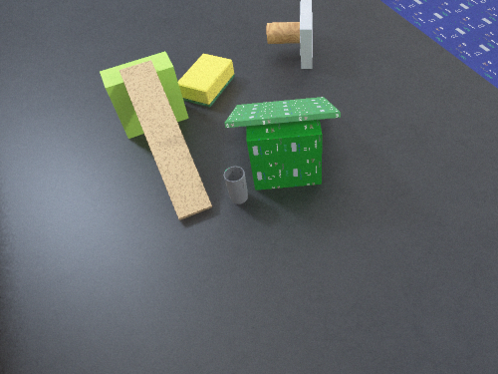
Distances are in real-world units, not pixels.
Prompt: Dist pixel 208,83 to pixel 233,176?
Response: approx. 234 millimeters

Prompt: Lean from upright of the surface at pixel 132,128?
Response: approx. 0°

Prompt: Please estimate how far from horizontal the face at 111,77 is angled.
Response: approx. 0°

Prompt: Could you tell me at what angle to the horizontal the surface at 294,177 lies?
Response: approx. 90°

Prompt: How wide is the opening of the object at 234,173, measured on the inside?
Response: approx. 28 millimeters

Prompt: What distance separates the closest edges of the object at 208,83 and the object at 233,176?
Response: approx. 213 millimeters

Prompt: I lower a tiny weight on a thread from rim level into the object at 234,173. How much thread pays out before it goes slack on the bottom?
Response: approx. 52 millimeters

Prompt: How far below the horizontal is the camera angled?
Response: approx. 49°

